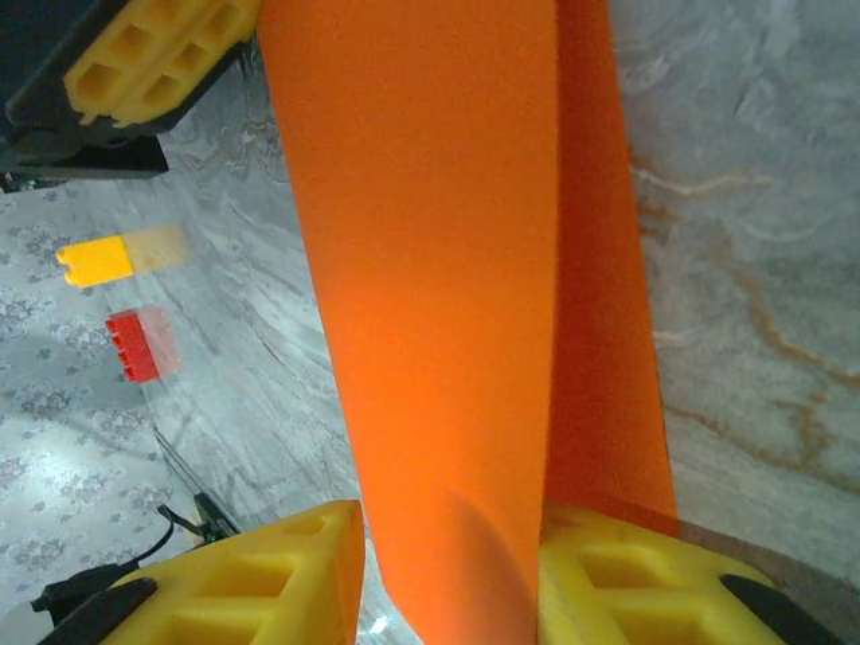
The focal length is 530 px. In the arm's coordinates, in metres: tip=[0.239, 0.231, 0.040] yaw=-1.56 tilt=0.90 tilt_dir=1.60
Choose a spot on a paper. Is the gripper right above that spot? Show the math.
Paper: pixel (430, 269)
Where the gripper would land: (521, 467)
Error right in the image ≈ -0.029 m
Error up in the image ≈ 0.034 m
Image right, in the arm's axes = (cos(yaw), sin(yaw)) = (cos(-1.56), sin(-1.56)) = (0.011, -1.000)
Image up, in the arm's axes = (-sin(yaw), cos(yaw)) = (1.000, 0.011)
Move = error right × image right + error up × image up = -0.029 × (0.011, -1.000) + 0.034 × (1.000, 0.011) = (0.034, 0.029) m
Target = tip + move = (0.239, 0.231) + (0.034, 0.029) = (0.273, 0.260) m
Distance to move = √(0.034² + 0.029²) = 0.045 m
Lined up (within 0.02 m)? 0.045 ≥ 0.02, so no
